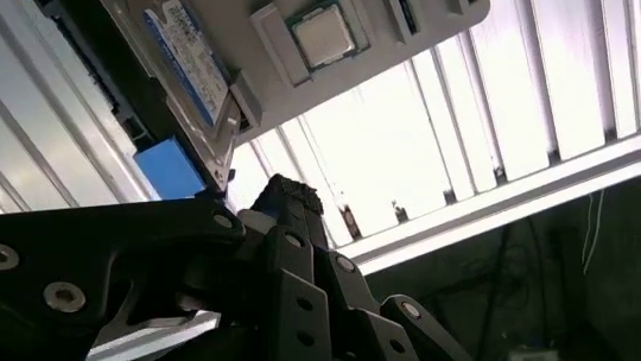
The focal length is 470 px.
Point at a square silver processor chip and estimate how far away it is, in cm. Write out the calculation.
Location: (323, 33)
Endpoints: (312, 11), (335, 61)
Apparent size = sqrt((335 - 312)**2 + (61 - 11)**2) = 55 px
Real size ~ 3.4 cm
Depth = focal length * real size / apparent size = 470 * 3.4 / 55 = 29.1 cm
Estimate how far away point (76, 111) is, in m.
0.350
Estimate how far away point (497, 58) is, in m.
0.320
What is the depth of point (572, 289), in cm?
140.2
